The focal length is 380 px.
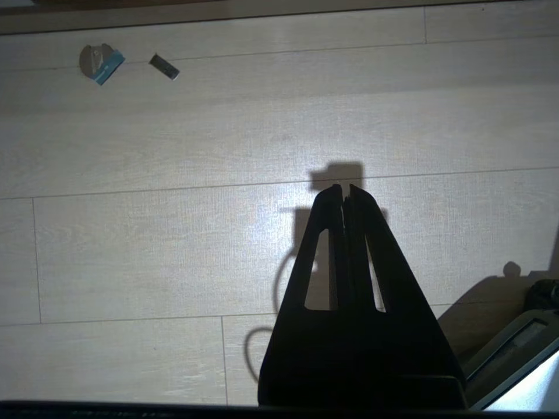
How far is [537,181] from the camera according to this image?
535 millimetres

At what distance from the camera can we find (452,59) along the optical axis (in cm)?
54.7

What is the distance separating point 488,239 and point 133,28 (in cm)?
62.7

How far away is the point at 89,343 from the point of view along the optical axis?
0.609m

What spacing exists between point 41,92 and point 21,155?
0.102m

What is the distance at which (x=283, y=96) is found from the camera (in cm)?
57.5

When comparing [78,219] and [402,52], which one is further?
[78,219]

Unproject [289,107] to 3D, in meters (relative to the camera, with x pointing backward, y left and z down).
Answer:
(-0.574, -0.017, -0.153)

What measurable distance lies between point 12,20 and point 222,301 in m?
0.497

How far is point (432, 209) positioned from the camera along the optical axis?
55.2cm

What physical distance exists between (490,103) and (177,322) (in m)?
0.578

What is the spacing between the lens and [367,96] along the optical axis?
1.843 feet

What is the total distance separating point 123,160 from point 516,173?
1.957ft

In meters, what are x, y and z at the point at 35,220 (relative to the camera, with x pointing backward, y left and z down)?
(-0.620, 0.378, 0.018)

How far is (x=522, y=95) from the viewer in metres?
0.536

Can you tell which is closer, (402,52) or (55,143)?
(402,52)

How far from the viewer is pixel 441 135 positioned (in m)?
0.550

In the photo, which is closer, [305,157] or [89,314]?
[305,157]

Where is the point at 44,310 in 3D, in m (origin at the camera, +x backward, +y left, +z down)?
(-0.619, 0.366, 0.159)

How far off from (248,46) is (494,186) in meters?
0.426

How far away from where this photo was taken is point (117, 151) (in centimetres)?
60.3
